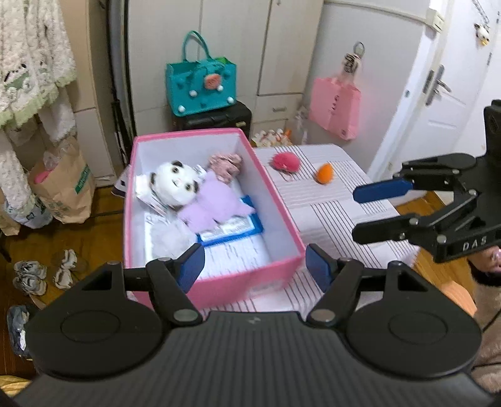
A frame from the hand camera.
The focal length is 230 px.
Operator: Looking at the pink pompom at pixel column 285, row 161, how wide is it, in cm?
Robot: For the pink pompom at pixel column 285, row 161, the width is 6.7 centimeters.
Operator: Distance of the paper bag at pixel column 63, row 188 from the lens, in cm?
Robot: Looking through the camera, the paper bag at pixel column 63, row 188 is about 75.1 centimeters away.
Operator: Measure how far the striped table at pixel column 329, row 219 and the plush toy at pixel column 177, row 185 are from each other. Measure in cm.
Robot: Going straight from the striped table at pixel column 329, row 219 to the plush toy at pixel column 177, row 185 covers 29.9 centimeters.
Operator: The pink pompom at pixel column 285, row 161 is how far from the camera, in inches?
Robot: The camera is separated from the pink pompom at pixel column 285, row 161 by 20.5 inches.
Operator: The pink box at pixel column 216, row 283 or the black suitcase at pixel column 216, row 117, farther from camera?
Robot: As for the pink box at pixel column 216, row 283 and the black suitcase at pixel column 216, row 117, the farther away is the black suitcase.
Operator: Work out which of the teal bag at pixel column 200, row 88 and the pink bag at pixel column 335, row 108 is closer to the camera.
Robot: Of the teal bag at pixel column 200, row 88 and the pink bag at pixel column 335, row 108, the one in front from the camera's view is the teal bag.
